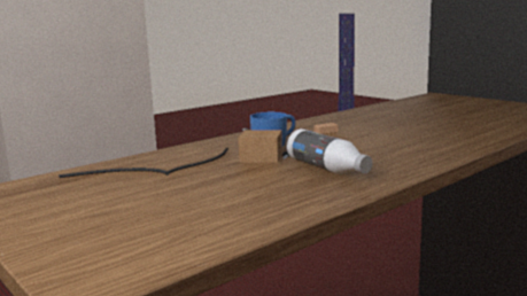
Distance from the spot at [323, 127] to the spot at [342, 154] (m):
0.336
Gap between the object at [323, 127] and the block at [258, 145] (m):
0.182
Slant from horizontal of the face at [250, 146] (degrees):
90
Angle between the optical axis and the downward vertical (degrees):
75
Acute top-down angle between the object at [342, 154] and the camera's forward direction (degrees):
34
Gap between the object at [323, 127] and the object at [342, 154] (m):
0.191
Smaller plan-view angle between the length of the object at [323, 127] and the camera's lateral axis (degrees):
24
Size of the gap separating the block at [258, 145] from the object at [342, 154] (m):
0.018
